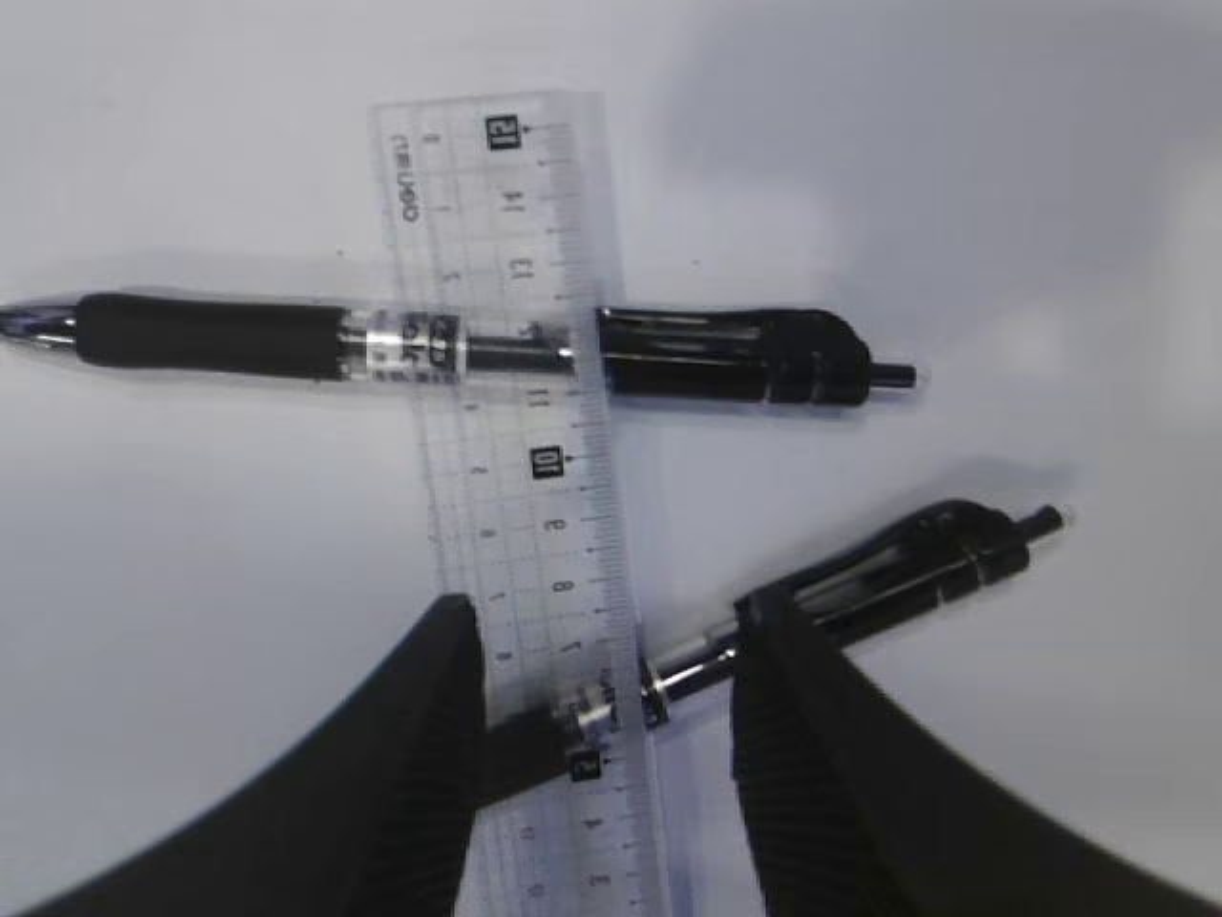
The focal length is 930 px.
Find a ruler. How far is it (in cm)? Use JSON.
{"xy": [482, 176], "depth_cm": 14.7}
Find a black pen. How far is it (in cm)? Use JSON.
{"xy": [753, 354], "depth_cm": 15.1}
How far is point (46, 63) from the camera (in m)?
0.145
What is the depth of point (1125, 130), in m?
0.163
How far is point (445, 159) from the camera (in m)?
0.147
